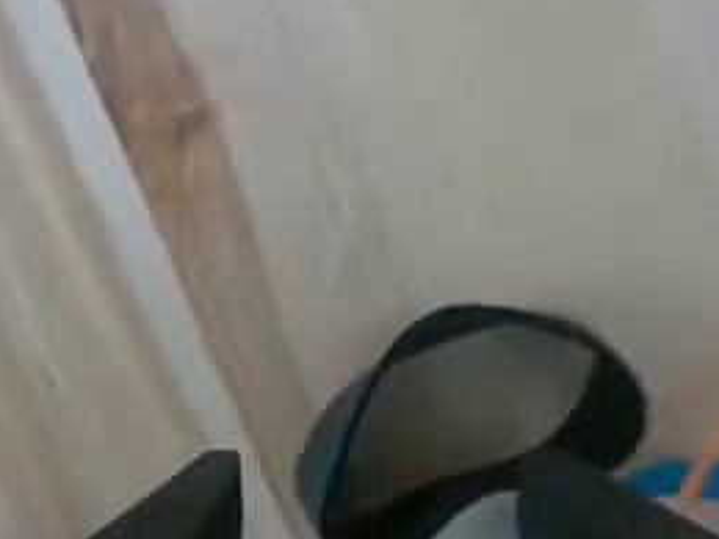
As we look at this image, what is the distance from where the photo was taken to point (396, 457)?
146 millimetres

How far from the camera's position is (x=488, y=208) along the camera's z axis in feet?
0.491

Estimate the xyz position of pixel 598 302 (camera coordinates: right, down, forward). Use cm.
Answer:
(3.9, 0.6, 15.1)

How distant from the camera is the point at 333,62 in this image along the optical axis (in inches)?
5.84

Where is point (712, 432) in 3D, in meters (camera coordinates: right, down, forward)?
(0.059, 0.028, 0.151)

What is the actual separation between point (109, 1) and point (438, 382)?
81 millimetres

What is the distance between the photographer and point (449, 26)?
150mm

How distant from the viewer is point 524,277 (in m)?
0.150

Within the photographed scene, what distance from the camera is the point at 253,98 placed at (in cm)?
14.7

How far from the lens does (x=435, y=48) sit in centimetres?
15.0

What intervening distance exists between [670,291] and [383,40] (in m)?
0.063

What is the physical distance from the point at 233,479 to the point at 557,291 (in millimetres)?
74

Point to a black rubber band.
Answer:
[471,421]

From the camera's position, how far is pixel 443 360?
147 mm
